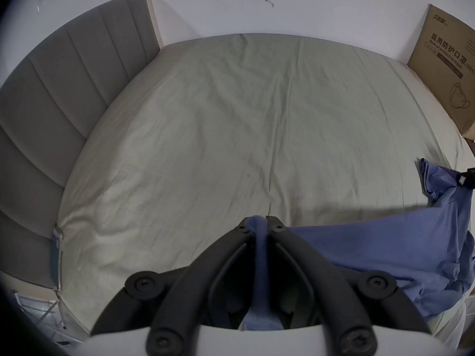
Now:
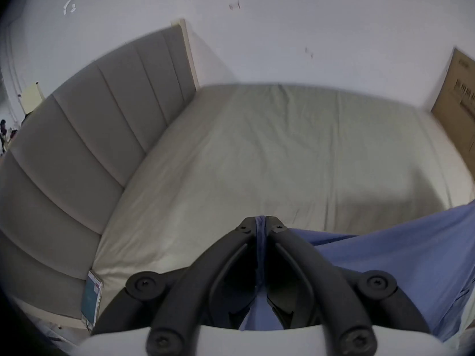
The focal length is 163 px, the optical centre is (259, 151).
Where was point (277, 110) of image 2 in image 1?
[234, 51]
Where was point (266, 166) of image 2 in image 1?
[215, 92]
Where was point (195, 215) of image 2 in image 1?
[141, 144]
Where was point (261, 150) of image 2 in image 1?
[212, 80]
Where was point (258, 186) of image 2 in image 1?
[204, 109]
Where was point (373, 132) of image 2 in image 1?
[336, 65]
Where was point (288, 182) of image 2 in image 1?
[236, 102]
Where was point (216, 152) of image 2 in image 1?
[169, 89]
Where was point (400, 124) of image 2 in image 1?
[370, 65]
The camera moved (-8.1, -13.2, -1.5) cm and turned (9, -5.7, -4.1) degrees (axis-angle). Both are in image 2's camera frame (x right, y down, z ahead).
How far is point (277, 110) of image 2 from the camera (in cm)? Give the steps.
Match in image 1: (234, 51)
Lens distortion: too large to triangulate
Depth: about 60.1 cm
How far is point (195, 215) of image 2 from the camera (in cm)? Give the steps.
Match in image 1: (141, 144)
Lens distortion: too large to triangulate
Depth: about 33.8 cm
